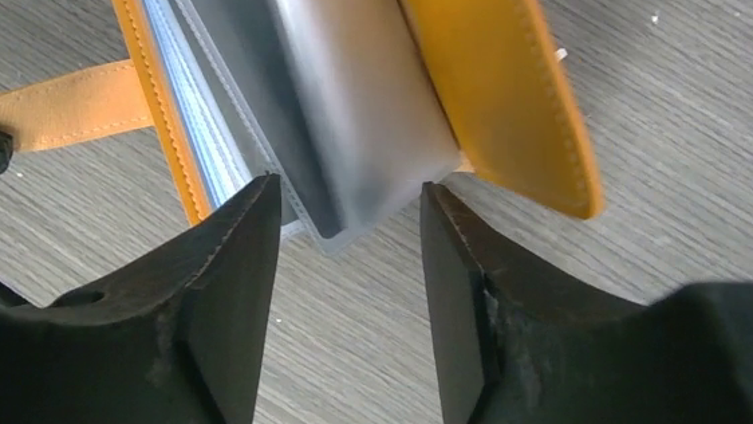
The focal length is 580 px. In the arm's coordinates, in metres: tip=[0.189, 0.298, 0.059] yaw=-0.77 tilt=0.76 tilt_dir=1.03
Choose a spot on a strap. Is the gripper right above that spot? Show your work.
Strap: pixel (83, 106)
Going straight down, the gripper lands at: (345, 195)
Offset right in the picture ≈ -0.077 m
Offset up in the picture ≈ 0.020 m
Picture right, in the arm's axes = (cos(yaw), sin(yaw)) = (cos(-0.77), sin(-0.77)) = (0.718, -0.696)
Picture up, in the arm's axes = (-sin(yaw), cos(yaw)) = (0.696, 0.718)
Move = offset right * picture right + offset up * picture up = -0.077 * (0.718, -0.696) + 0.020 * (0.696, 0.718) = (-0.041, 0.068) m
New position = tip + move = (0.189, 0.298) + (-0.041, 0.068) = (0.148, 0.366) m
Distance to move = sqrt((-0.041)^2 + 0.068^2) = 0.079 m
Lined up (within 0.02 m)? 0.079 >= 0.02, so no
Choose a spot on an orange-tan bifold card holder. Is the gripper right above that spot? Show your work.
Orange-tan bifold card holder: pixel (343, 66)
Going straight down, the gripper lands at: (345, 195)
Offset right in the picture ≈ 0.001 m
Offset up in the picture ≈ 0.033 m
Picture right, in the arm's axes = (cos(yaw), sin(yaw)) = (cos(-0.77), sin(-0.77)) = (0.718, -0.696)
Picture up, in the arm's axes = (-sin(yaw), cos(yaw)) = (0.696, 0.718)
Move = offset right * picture right + offset up * picture up = 0.001 * (0.718, -0.696) + 0.033 * (0.696, 0.718) = (0.024, 0.023) m
New position = tip + move = (0.189, 0.298) + (0.024, 0.023) = (0.213, 0.321) m
Distance to move = sqrt(0.024^2 + 0.023^2) = 0.033 m
Lined up (within 0.02 m)? 0.033 >= 0.02, so no
